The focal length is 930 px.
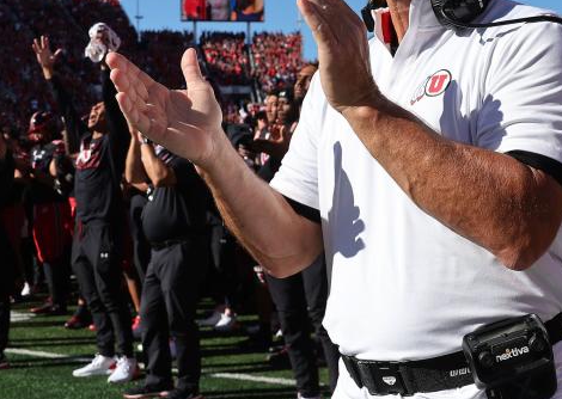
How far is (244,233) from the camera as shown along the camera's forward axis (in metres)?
1.91

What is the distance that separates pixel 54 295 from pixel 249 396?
4455mm

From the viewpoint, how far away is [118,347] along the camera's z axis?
6.92 meters

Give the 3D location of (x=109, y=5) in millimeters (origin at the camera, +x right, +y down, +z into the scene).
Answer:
(-10294, -11655, 54913)

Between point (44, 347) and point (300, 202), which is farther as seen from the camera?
point (44, 347)

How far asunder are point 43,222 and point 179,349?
421 cm

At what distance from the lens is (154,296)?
20.7 ft

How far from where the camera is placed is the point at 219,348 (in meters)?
8.20

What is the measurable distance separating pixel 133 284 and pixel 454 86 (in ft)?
21.6

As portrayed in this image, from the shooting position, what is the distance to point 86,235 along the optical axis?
7227mm

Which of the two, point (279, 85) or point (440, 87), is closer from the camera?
point (440, 87)

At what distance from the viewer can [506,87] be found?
1564 mm

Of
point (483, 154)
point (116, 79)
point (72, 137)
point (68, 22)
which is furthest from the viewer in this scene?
point (68, 22)

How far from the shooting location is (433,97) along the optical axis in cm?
165

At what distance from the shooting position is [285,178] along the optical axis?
200 centimetres

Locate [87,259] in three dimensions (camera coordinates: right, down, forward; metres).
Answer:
(-1.52, 0.47, 7.32)

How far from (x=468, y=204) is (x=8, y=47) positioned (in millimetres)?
44912

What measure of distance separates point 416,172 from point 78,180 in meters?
6.06

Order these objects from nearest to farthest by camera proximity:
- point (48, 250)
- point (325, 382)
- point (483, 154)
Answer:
point (483, 154), point (325, 382), point (48, 250)

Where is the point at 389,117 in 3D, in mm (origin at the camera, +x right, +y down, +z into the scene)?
(171, -130, 1463)

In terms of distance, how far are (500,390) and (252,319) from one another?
26.9ft

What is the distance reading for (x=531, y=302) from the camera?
1636 mm

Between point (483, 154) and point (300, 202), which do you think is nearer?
point (483, 154)
